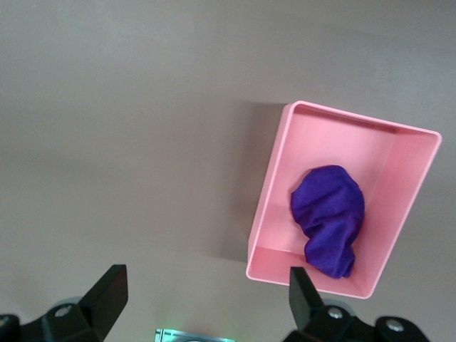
How much more must the gripper move forward for its fingers to be level with the cloth @ (328,199), in inches? A rough figure will do.

Approximately 15 inches.

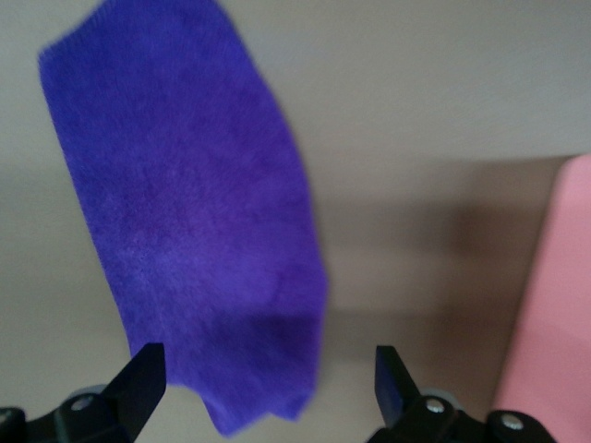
How much more must the gripper move forward for its fingers to be level with the cloth @ (183,161), in inches? A rough figure will do.

Approximately 2 inches.

